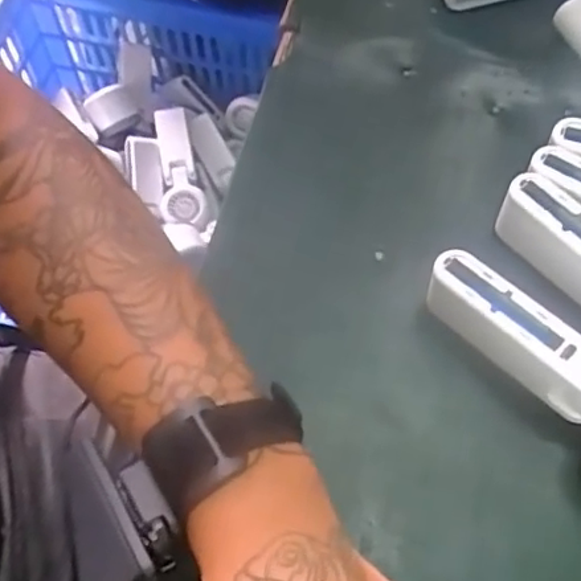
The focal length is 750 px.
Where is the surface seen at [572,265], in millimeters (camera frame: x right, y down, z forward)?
(142, -13, 373)

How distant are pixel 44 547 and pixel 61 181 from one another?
0.277 metres

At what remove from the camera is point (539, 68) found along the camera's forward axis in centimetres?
45.4

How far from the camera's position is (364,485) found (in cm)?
35.7

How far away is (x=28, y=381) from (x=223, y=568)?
0.996 feet

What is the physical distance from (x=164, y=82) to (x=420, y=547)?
2.497 feet

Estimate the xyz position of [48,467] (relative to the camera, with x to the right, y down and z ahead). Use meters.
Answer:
(-0.160, 0.117, 0.506)

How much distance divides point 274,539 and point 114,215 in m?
0.156

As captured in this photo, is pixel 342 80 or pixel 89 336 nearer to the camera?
pixel 89 336

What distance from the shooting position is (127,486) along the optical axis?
30.4 cm

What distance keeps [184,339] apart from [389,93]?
0.220 metres

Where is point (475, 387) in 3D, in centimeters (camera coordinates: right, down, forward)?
(9.3, 4.9, 37.6)

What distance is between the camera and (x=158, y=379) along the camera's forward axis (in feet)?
0.996

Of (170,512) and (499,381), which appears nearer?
(170,512)

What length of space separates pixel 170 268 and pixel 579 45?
0.957 feet

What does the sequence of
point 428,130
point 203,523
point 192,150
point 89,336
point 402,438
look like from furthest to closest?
point 192,150, point 428,130, point 402,438, point 89,336, point 203,523

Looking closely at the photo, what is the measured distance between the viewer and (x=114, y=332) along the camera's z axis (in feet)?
1.027

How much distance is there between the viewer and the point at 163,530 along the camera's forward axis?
0.974 feet

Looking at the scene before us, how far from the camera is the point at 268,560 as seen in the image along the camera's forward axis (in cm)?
27.0

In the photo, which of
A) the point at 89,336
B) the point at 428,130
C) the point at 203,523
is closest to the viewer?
the point at 203,523

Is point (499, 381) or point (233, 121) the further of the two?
point (233, 121)

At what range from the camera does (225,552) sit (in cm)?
27.4

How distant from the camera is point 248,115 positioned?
95.3 centimetres
